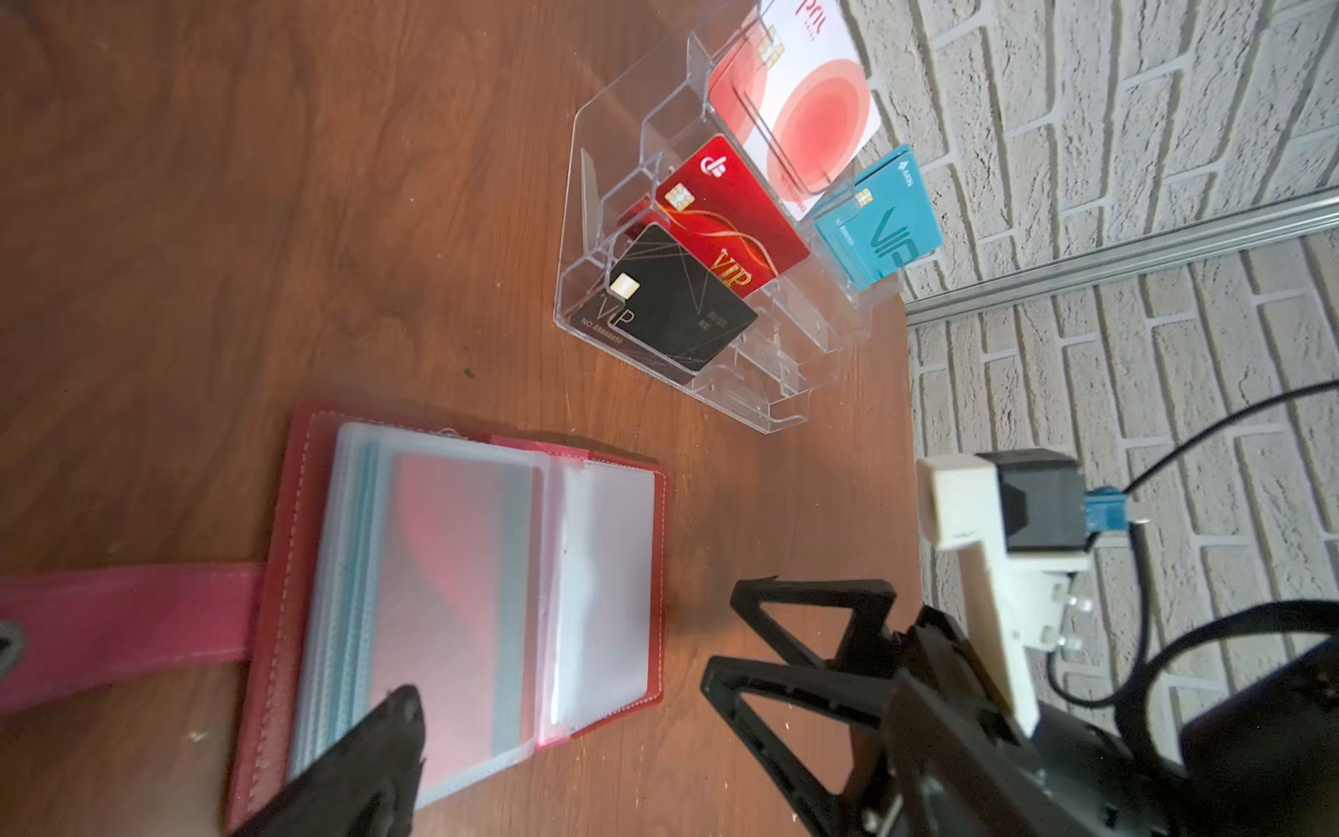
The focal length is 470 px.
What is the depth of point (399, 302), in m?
0.15
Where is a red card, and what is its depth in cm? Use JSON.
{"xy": [727, 222], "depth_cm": 20.6}
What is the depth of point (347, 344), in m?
0.14
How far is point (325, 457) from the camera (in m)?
0.13
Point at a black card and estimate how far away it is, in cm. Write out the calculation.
Position in the image: (685, 315)
Opposite edges: (640, 341), (706, 267)
Apparent size = sqrt((706 - 640)^2 + (341 - 267)^2) = 99 px
Physical size: about 4.3 cm
Depth = focal length * physical size / apparent size = 470 * 4.3 / 99 = 20.4 cm
